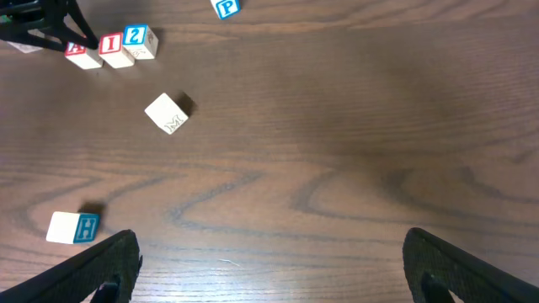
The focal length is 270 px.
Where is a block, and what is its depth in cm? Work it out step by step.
Position in the image: (73, 226)
Edges: (71, 243), (73, 213)
Apparent size = sqrt((73 - 71)^2 + (243 - 213)^2) = 30 px
Physical size ≈ 3.1 cm
Distance = focal length * physical size / apparent size = 270 * 3.1 / 30 = 27.9 cm
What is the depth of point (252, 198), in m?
0.298
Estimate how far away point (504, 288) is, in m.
0.056
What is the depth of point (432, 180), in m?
0.281
